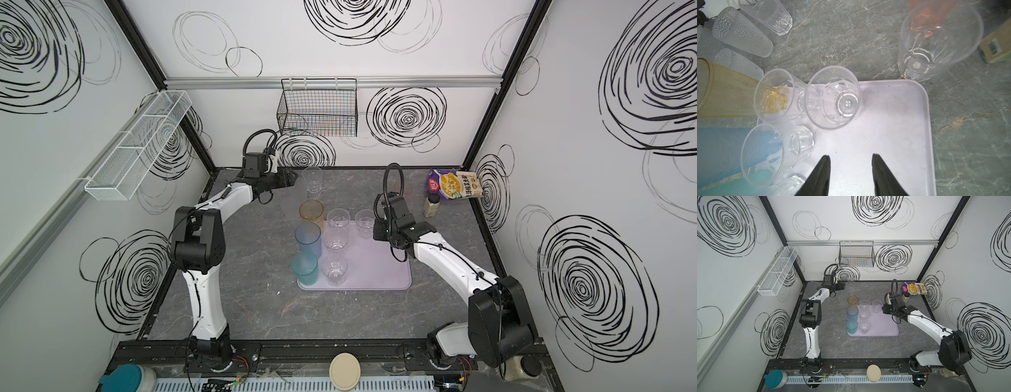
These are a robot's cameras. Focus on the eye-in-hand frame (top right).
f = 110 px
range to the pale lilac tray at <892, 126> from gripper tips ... 136 millimetres
